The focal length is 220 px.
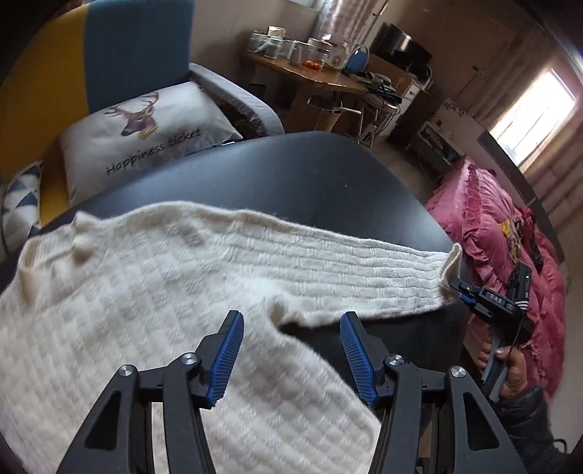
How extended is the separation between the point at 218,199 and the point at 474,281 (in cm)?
89.6

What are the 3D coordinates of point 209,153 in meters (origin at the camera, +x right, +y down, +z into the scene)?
(-0.138, -0.174, 0.338)

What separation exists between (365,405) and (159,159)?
2.157ft

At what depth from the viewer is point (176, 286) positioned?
21.1 cm

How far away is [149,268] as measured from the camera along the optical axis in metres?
0.208

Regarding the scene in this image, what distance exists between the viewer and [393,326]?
0.929ft

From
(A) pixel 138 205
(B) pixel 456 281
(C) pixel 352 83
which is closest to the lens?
(A) pixel 138 205

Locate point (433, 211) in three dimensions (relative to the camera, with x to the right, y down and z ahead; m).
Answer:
(0.740, -0.231, 0.981)

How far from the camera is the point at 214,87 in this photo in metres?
0.510

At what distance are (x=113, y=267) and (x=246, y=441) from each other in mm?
223

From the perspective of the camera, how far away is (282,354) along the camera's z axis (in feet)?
0.683

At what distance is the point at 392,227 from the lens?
15.32 inches

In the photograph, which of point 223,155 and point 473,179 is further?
point 473,179

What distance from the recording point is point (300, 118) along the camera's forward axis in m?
0.896

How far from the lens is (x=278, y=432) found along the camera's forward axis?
0.545 ft

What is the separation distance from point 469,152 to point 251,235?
2.583 m

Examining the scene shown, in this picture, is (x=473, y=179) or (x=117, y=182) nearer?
(x=117, y=182)

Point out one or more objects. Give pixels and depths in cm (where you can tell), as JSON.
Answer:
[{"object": "cream knit sweater", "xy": [109, 310], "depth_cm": 16.9}, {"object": "black leather table", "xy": [309, 175], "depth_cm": 38.4}, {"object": "pink bed", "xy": [486, 222]}, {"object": "deer cushion", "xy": [145, 120], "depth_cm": 42.1}, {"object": "cluttered wooden desk", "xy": [309, 73], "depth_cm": 74.6}, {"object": "cuff", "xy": [450, 266], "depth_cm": 30.6}]
